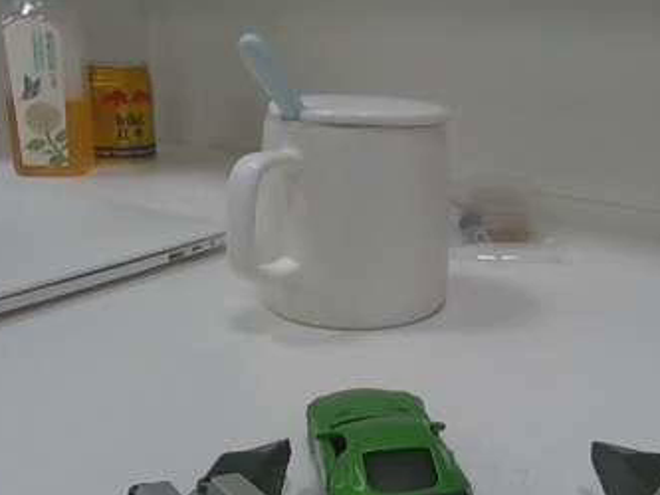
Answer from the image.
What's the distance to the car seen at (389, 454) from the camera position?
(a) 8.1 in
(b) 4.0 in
a

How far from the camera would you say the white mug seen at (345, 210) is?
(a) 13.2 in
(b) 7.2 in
a

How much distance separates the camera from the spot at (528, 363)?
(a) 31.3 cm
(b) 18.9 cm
a

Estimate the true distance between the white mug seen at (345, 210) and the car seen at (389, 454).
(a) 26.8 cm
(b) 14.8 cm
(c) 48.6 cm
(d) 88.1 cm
b

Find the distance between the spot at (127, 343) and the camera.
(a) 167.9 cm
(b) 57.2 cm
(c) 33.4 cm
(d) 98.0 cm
c

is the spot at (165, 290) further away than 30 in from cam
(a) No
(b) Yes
a

